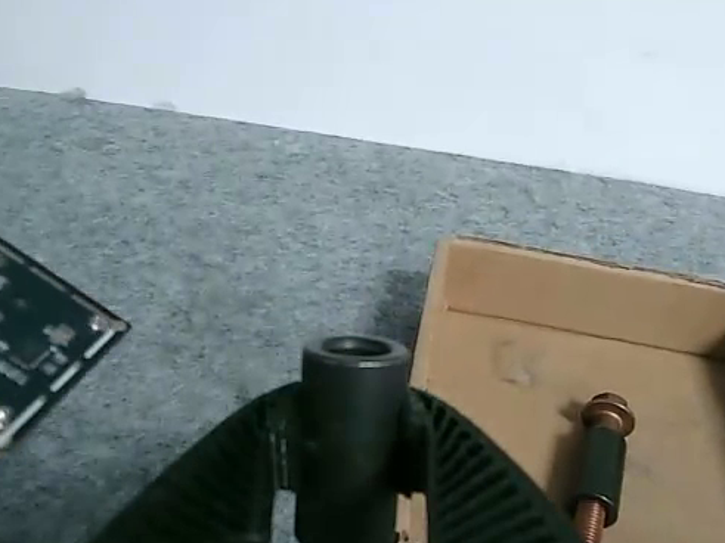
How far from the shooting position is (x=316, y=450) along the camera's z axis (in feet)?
0.39

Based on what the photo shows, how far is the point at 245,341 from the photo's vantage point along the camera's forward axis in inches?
11.54

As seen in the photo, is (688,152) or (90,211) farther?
(688,152)

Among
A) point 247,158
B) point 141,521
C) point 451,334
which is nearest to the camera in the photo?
point 141,521

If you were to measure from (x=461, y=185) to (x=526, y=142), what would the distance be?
0.06 meters

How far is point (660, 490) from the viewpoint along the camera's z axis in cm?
24.6

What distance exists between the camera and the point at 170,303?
30.9cm

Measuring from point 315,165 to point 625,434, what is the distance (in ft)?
0.83

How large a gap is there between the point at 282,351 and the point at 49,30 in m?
0.31

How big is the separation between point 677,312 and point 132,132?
0.34 meters

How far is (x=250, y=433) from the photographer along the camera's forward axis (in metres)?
0.11

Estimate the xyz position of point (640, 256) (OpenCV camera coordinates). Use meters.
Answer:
(0.160, -0.009, 0.378)

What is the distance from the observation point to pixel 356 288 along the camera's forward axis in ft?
1.09

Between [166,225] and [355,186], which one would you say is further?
[355,186]

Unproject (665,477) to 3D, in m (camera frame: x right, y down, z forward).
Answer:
(0.116, 0.079, 0.251)

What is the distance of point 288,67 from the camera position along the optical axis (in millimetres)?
444

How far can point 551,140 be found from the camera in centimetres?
44.9
